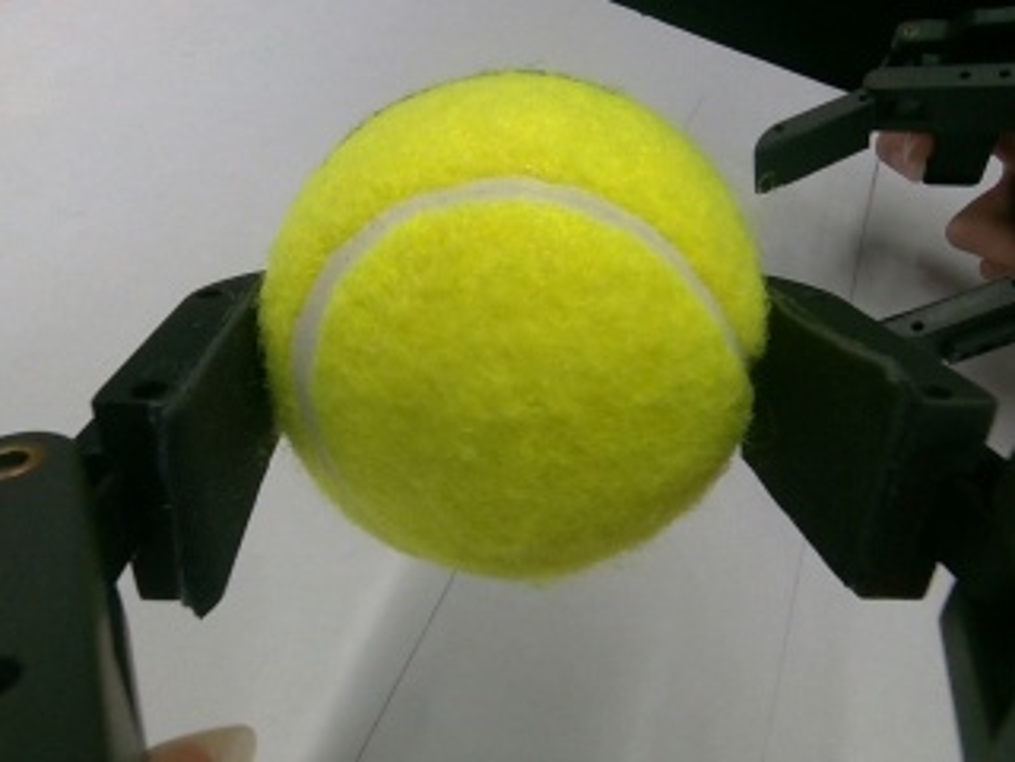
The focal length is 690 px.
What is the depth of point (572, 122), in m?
0.076
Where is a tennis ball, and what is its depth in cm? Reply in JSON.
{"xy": [512, 303], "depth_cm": 7.2}
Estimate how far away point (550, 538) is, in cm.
8.1
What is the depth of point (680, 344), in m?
0.074
